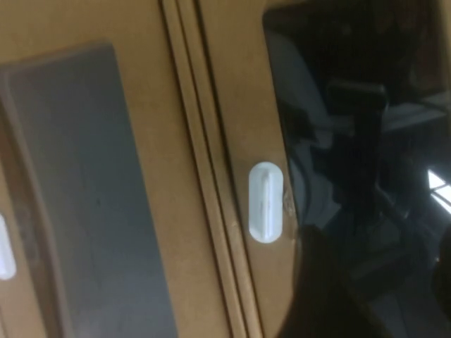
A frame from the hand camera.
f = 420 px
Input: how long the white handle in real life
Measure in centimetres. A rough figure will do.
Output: Approx. 4 cm
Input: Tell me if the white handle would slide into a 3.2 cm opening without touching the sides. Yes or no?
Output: Yes
